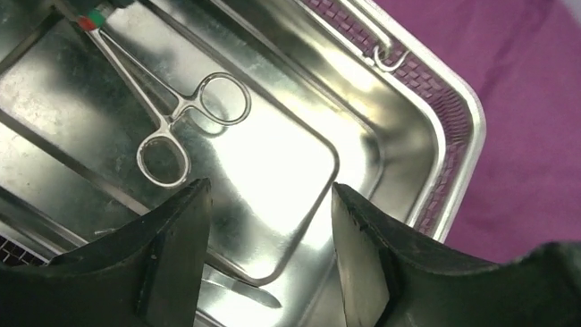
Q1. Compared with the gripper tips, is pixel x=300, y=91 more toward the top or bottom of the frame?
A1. top

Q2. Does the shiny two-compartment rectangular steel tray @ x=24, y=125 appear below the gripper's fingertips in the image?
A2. no

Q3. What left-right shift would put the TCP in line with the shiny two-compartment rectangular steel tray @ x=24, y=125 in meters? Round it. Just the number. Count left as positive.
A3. 0.12

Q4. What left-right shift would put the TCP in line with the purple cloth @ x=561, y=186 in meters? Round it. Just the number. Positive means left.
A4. -0.23

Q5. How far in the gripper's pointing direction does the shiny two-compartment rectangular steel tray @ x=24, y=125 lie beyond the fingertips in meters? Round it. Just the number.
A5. 0.04

